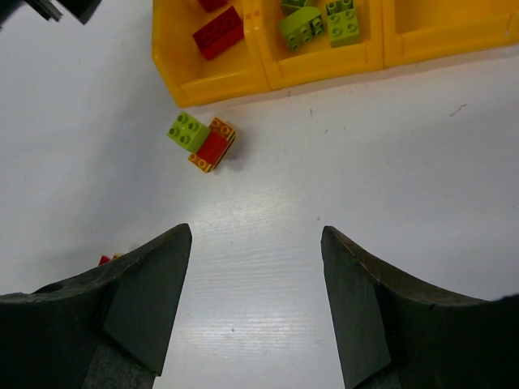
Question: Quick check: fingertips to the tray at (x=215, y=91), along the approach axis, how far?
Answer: approx. 240 mm

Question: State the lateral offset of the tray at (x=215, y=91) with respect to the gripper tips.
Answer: left by 55 mm

